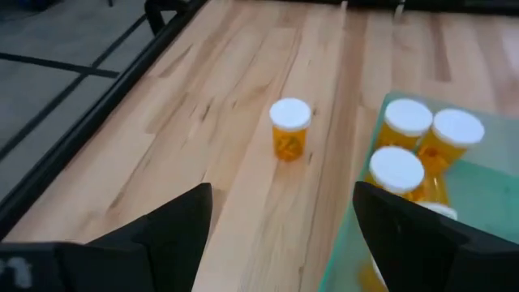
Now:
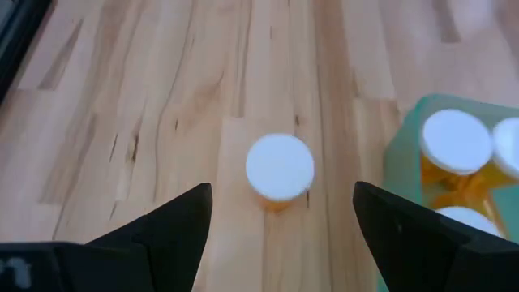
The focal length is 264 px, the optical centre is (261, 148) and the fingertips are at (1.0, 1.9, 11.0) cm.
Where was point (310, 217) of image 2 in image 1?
[309, 170]
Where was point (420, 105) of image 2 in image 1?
[386, 97]
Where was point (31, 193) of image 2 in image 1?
[141, 127]
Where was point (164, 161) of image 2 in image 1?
[221, 122]
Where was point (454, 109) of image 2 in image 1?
[409, 99]
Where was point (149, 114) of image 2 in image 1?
[219, 96]
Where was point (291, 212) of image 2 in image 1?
[296, 164]
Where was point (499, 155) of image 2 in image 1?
[436, 126]
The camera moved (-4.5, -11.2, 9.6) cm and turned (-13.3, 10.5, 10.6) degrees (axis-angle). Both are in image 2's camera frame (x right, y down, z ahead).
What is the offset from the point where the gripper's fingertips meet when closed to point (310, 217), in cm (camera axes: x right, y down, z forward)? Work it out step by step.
In image 1: (309, 170)
Lens distortion: small
Without the rotation = (309, 170) rotated by (13.3, -10.5, -10.6) degrees = (258, 104)
Disparity in y = 104 − 217 = -113 px
Pixels from centre = 104 − 148 = -44 px
Depth = (focal length × move down − pixels from centre × move ahead) ÷ disparity = (264 × (-11.2) − (-44) × 9.6) ÷ (-113) = (-2956.8 − (-422.4)) ÷ (-113) = -2534.4 ÷ (-113) = 22.4 cm
Right of the camera = (x − centre x) × depth ÷ focal length = (310 − 261) × 22.4 ÷ 264 = 4.2 cm
Down from the camera = (y − centre y) × depth ÷ focal length = (217 − 148) × 22.4 ÷ 264 = 5.9 cm
From the fingertips = (right, down, depth) − fingertips = (4.2, 5.9, 22.4) − (1.0, 1.9, 11.0) = (3.2, 4.0, 11.4) cm
Is that point where the fingertips would close? no
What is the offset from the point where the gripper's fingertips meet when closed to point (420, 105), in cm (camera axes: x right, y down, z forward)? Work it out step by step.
In image 1: (386, 97)
Lens distortion: small
Without the rotation = (386, 97) rotated by (13.3, -10.5, -10.6) degrees = (322, 16)
Disparity in x = 322 − 420 = -98 px
Pixels from centre = 322 − 261 = 61 px
Depth = (focal length × move right − pixels from centre × move ahead) ÷ disparity = (264 × (-4.5) − 61 × 9.6) ÷ (-98) = (-1188 − 585.6) ÷ (-98) = -1773.6 ÷ (-98) = 18.1 cm
Right of the camera = (x − centre x) × depth ÷ focal length = (420 − 261) × 18.1 ÷ 264 = 10.9 cm
Down from the camera = (y − centre y) × depth ÷ focal length = (105 − 148) × 18.1 ÷ 264 = -2.9 cm
From the fingertips = (right, down, depth) − fingertips = (10.9, -2.9, 18.1) − (1.0, 1.9, 11.0) = (9.9, -4.8, 7.1) cm
Is that point where the fingertips would close? no
